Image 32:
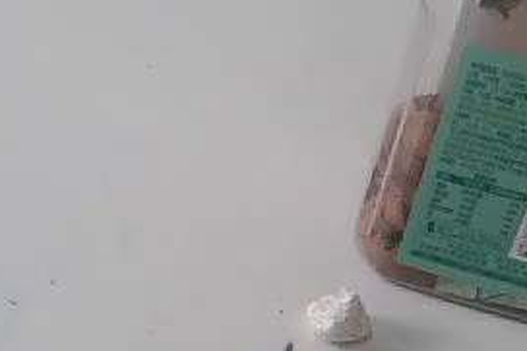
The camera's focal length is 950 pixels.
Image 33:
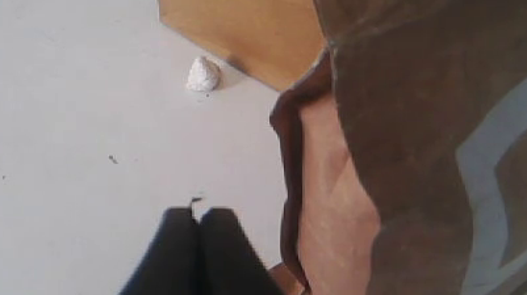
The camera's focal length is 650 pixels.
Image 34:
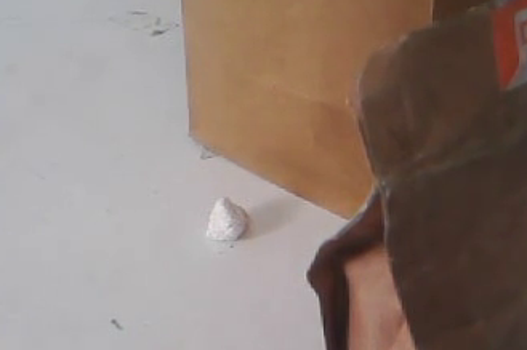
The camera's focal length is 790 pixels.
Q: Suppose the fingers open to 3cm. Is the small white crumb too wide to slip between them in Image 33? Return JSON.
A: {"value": false}
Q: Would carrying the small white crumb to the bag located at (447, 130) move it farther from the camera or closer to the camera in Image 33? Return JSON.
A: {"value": "closer"}
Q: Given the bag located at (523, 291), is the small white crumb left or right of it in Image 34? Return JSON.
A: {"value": "left"}
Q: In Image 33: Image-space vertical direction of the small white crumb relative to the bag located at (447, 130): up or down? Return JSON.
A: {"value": "up"}
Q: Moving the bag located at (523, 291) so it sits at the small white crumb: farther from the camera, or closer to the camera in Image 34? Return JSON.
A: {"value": "farther"}
